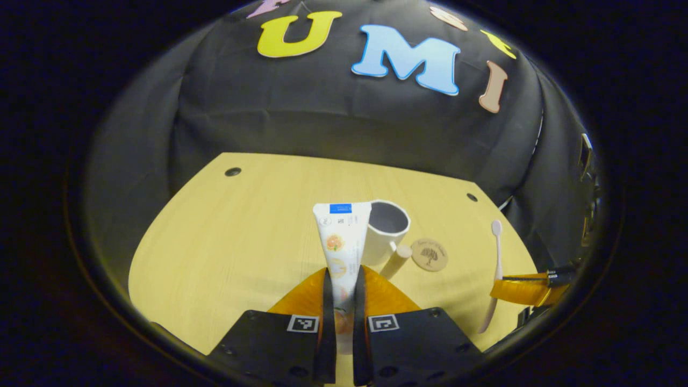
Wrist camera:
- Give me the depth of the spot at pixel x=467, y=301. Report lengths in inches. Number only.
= 8.3
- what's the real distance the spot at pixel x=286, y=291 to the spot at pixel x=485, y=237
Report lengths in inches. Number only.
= 21.0
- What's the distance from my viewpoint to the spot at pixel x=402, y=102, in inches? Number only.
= 18.8
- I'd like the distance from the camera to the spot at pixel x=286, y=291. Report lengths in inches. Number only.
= 8.5
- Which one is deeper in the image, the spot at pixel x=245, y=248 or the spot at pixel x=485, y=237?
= spot at pixel x=485, y=237
